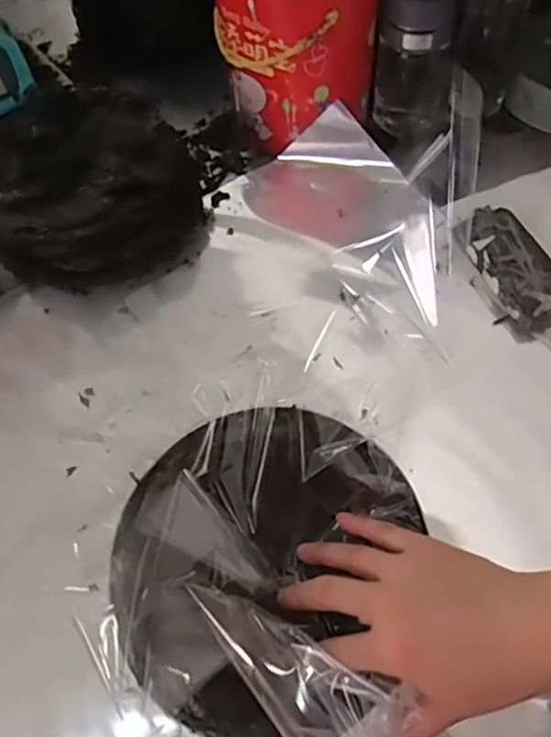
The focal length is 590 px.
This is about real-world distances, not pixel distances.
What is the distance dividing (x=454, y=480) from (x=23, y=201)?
1.473 ft

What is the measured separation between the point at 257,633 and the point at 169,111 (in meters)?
0.66

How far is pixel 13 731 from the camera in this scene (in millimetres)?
407

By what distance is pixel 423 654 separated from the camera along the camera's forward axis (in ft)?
1.00

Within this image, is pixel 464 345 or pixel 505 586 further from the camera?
pixel 464 345

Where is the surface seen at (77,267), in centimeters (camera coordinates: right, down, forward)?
(-18.8, -9.6, 57.5)

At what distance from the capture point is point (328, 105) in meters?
0.64

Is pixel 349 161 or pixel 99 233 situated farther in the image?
pixel 349 161

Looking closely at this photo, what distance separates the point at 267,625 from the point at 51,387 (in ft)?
1.06

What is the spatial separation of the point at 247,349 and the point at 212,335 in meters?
0.11

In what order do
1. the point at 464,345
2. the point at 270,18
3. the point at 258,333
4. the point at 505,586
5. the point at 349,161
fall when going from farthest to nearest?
the point at 349,161 → the point at 270,18 → the point at 464,345 → the point at 258,333 → the point at 505,586

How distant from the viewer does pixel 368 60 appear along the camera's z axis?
0.65 m

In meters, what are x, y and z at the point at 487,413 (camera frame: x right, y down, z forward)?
(0.182, 0.038, 0.494)

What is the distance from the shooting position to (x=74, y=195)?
0.54 metres

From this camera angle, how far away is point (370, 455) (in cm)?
39.2

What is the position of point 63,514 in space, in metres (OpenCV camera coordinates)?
(-0.166, 0.114, 0.477)

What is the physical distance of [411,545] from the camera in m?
0.35

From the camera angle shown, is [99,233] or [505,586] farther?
[99,233]

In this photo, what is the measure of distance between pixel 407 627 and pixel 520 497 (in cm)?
20.5

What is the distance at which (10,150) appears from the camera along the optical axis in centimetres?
54.2

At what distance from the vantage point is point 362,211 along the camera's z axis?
0.68 m

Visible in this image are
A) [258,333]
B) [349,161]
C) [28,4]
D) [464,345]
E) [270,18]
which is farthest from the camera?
[28,4]

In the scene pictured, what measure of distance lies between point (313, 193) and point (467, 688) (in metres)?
0.55
